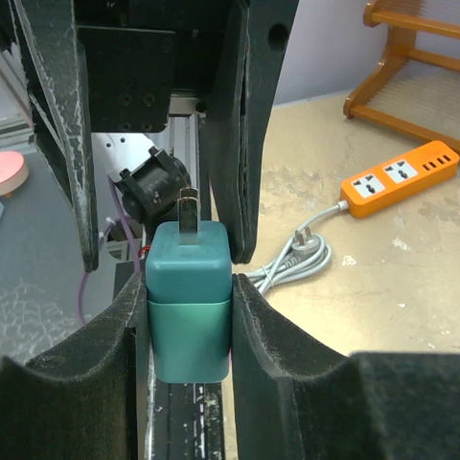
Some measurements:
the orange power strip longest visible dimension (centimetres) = 16.2
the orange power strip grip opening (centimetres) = 5.7
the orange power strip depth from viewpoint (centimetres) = 56.2
